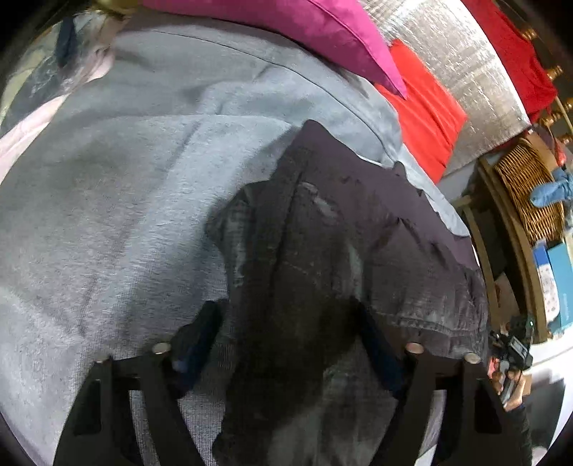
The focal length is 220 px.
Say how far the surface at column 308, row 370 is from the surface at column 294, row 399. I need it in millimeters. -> 15
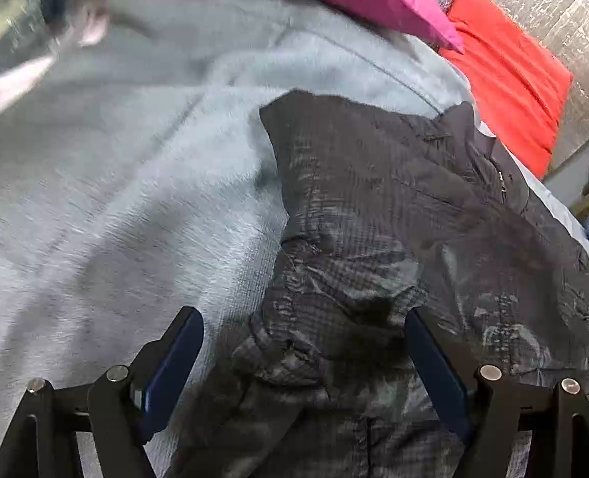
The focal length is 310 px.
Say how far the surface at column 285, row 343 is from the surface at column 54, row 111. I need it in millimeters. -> 243
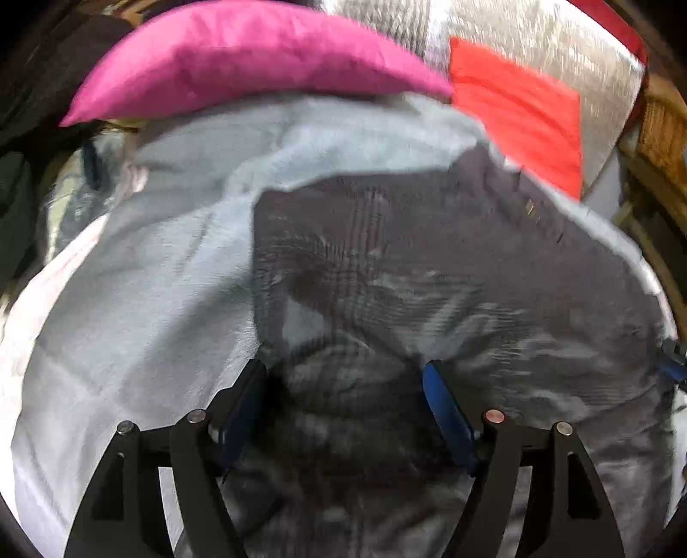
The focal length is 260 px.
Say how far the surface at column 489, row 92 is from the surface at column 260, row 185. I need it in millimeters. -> 571
